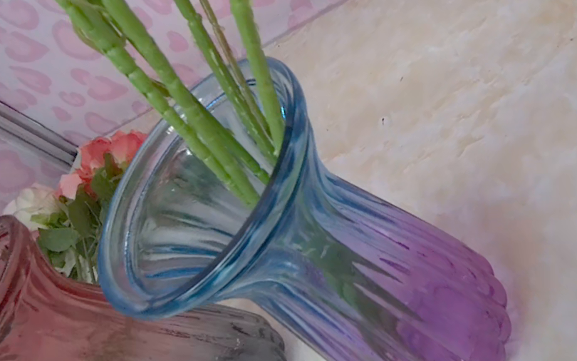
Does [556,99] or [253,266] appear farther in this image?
[556,99]

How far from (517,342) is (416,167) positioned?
0.536 ft

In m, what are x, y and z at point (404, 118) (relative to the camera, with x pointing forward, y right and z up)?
(0.442, 0.112, 0.056)

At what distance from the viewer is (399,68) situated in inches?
18.78

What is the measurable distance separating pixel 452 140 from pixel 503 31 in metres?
0.113

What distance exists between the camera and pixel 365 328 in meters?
0.225

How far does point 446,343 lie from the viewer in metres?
0.243

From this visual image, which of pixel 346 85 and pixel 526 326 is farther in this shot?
pixel 346 85

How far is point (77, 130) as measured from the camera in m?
0.978

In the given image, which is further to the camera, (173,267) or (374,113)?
(374,113)

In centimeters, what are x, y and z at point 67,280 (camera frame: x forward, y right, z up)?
(32.1, -12.3, -5.3)

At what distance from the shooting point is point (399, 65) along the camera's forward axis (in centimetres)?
48.0

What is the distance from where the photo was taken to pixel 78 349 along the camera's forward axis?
0.311 metres

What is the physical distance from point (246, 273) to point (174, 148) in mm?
87

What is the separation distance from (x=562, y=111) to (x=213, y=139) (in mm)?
270

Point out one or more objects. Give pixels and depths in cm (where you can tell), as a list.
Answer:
- blue-and-purple glass vase (345,282)
- empty red-and-grey vase (70,340): 30.9 cm

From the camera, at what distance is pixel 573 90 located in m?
0.329

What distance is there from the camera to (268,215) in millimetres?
154
